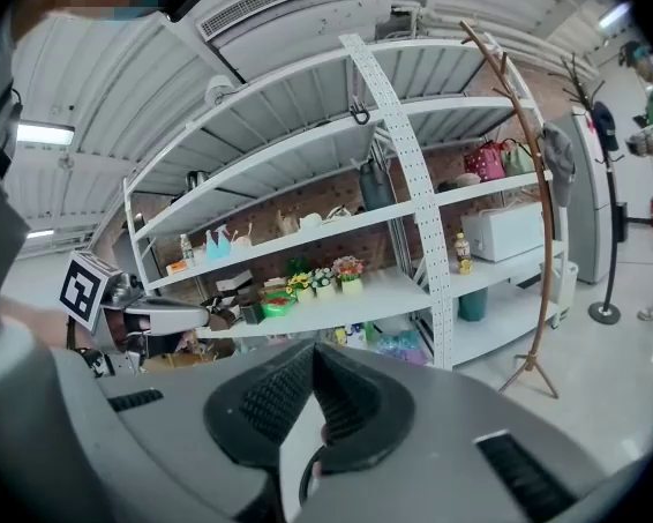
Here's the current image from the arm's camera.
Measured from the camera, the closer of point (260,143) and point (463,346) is point (463,346).
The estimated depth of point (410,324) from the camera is 121.1 cm.
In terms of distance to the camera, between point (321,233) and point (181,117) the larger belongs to point (181,117).
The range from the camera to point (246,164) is 71.0 cm.
